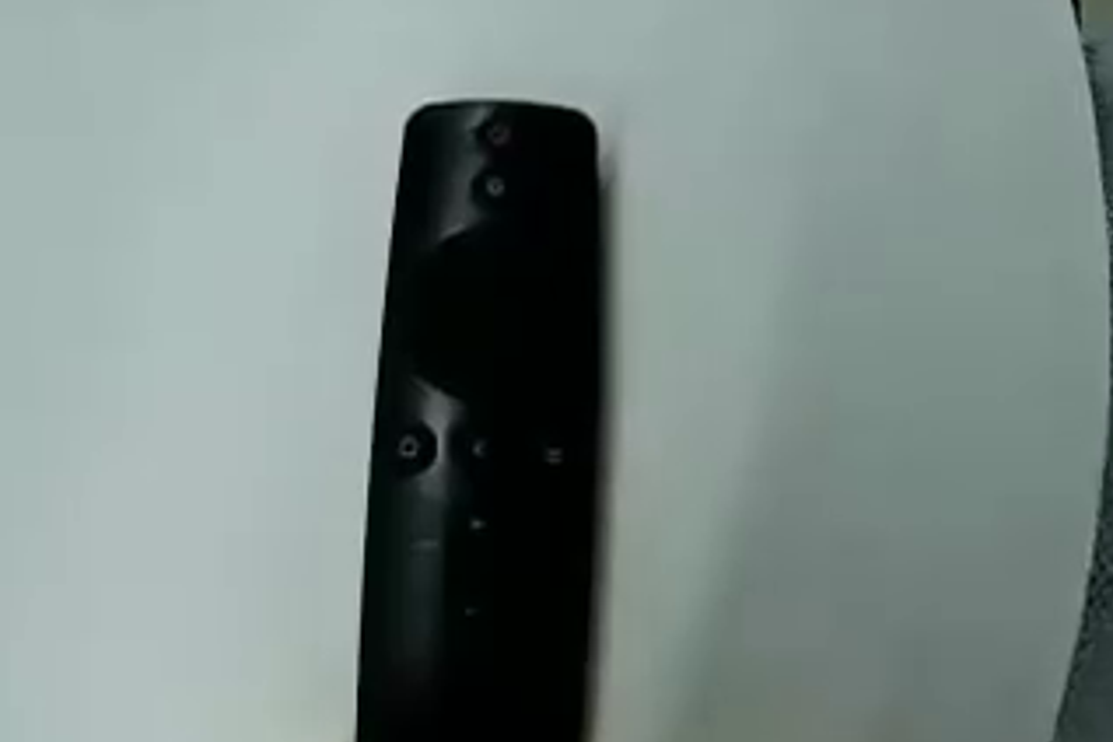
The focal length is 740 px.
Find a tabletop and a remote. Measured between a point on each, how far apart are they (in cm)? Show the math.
Tabletop: at (19, 211), depth ≈ 14.5 cm
Remote: at (474, 509), depth ≈ 10.8 cm
Difference in the image plane ≈ 12.3 cm
Depth difference = 14.5 - 10.8 = 3.7 cm
Distance = √(difference in the image plane² + depth difference²) = √(12.3² + 3.7²) = 12.8 cm
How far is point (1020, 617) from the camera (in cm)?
12.1
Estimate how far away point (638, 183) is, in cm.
14.1
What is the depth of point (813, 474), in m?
0.129
